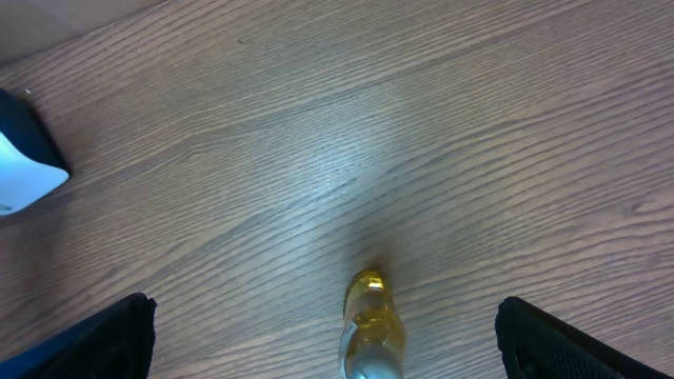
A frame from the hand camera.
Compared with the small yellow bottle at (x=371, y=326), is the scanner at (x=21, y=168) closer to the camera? no
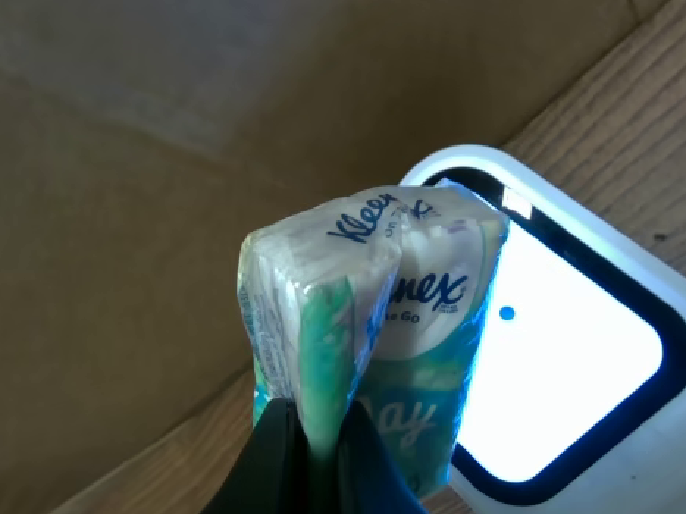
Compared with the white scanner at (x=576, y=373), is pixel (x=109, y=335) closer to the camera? no
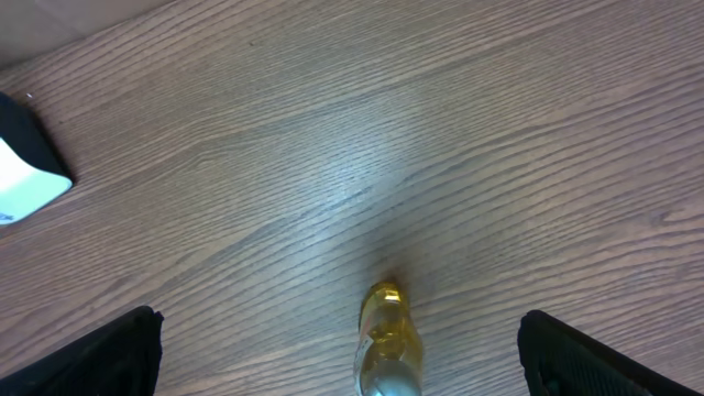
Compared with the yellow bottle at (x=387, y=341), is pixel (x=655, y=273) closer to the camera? no
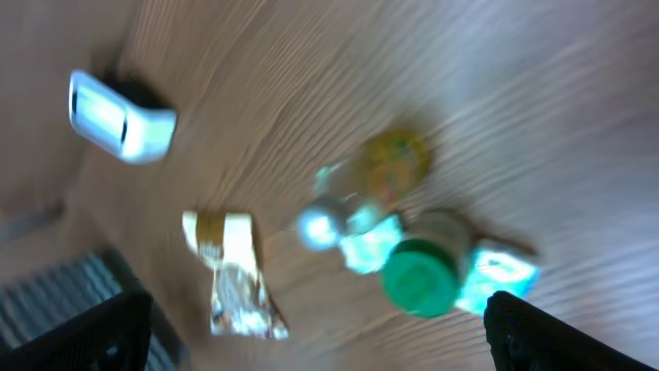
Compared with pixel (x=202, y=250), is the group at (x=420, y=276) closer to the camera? yes
